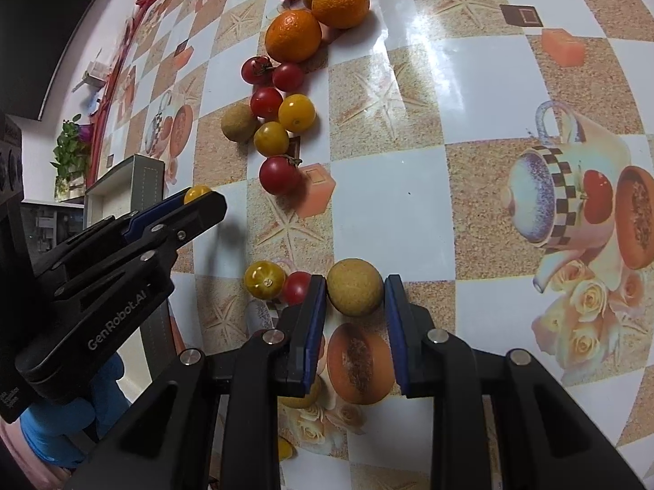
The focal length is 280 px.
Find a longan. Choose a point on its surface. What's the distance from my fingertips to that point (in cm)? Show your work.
Where the fingertips would meet: at (356, 291), depth ~ 12.9 cm
Longan: at (355, 287), depth ~ 11.1 cm
Forward = object depth - fingertip depth = 11.1 - 12.9 = -1.8 cm
Right of the fingertips ~ -0.1 cm
Down from the fingertips ~ -0.7 cm
Straight-line distance = sqrt(forward**2 + right**2 + down**2) = sqrt((-1.8)**2 + (-0.1)**2 + (-0.7)**2) = 1.9 cm
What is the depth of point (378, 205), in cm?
14.1
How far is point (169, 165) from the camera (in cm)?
21.9
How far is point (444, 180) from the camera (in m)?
0.129
